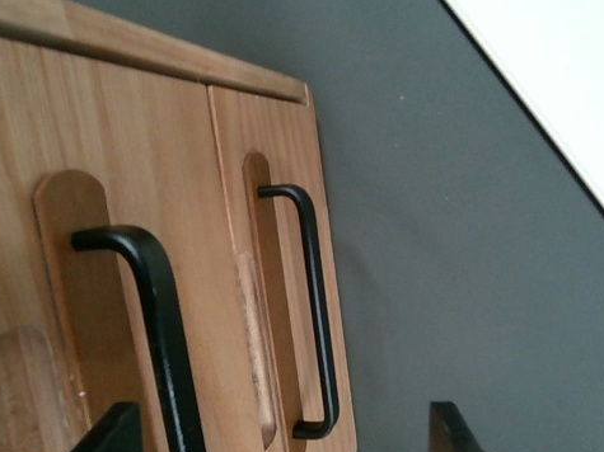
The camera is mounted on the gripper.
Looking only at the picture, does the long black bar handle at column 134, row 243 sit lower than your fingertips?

no

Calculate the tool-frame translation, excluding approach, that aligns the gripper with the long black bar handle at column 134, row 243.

4.9 centimeters to the left; 5.2 centimeters up

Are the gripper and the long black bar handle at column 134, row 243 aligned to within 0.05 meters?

no

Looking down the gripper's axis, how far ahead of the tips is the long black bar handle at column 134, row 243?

1.3 centimeters

